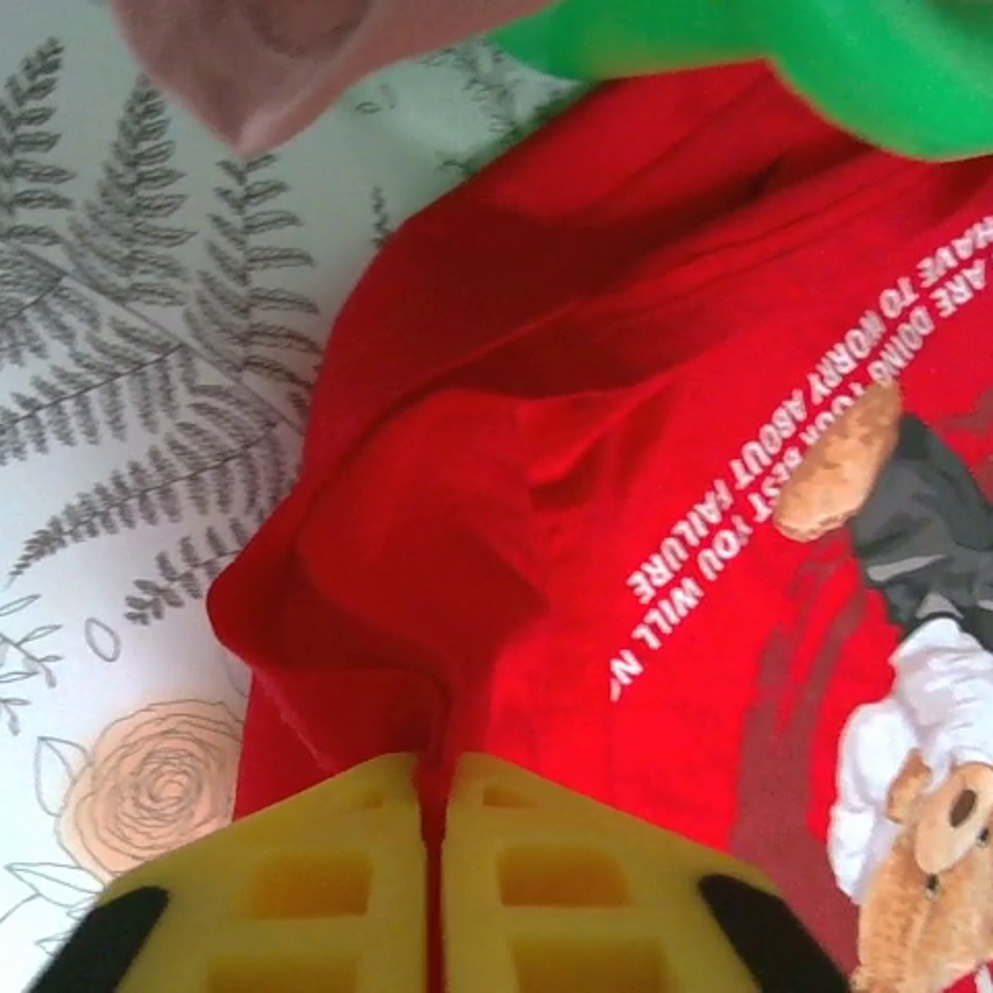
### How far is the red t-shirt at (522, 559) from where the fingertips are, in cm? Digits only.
9

